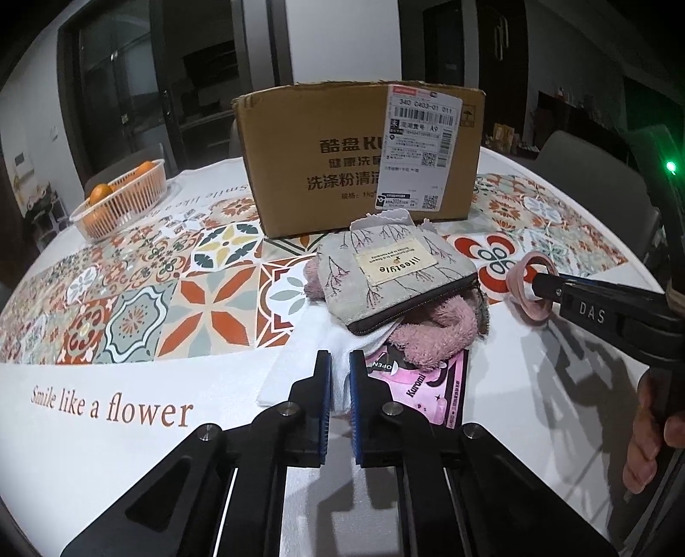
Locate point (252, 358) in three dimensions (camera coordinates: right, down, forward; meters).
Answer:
(-0.059, 0.046, 0.170)

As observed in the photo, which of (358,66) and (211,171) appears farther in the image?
(358,66)

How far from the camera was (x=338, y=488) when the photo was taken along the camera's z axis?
4.29 inches

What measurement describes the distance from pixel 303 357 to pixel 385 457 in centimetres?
10.2

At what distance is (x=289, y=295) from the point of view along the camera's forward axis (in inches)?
8.33

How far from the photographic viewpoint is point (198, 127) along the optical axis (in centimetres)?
249.5

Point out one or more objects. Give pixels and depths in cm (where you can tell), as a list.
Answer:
- fluffy pink cloth (437,334): 12.9 cm
- grey fabric pouch (394,279): 15.4 cm
- white cloth (308,364)
- pink Kuromi packet (433,394): 11.6 cm
- cardboard box (355,159): 21.7 cm

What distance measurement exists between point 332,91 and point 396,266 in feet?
0.506

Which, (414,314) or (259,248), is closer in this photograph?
(414,314)

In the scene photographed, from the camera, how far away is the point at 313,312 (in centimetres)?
18.6

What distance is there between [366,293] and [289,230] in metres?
0.149

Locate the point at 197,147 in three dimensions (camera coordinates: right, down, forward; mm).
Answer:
(-1823, -1849, 2648)

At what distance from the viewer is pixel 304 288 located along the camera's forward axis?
0.698ft

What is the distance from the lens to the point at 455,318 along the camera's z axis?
13.6 centimetres

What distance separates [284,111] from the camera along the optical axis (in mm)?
178

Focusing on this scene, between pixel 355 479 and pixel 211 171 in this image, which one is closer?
pixel 355 479

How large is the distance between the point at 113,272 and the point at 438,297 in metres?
0.396

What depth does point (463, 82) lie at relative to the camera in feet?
6.146
